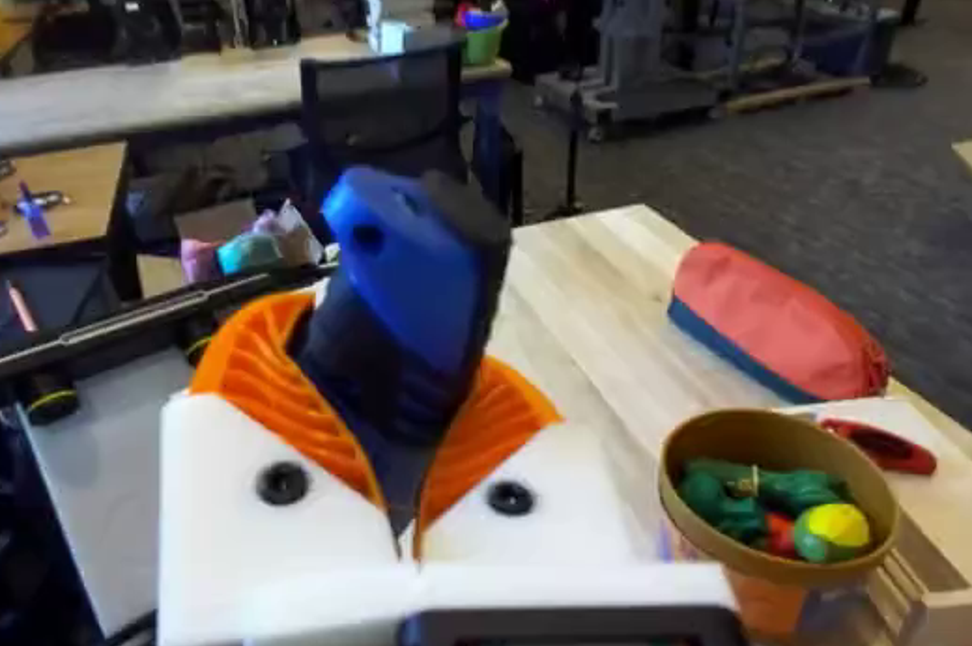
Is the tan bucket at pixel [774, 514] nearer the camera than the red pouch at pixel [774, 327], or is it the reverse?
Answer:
The tan bucket.
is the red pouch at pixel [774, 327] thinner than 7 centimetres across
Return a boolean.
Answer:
False
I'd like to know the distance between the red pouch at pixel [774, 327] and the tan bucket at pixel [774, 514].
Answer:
24.5 centimetres.
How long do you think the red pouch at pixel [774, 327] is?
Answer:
22.8 centimetres.
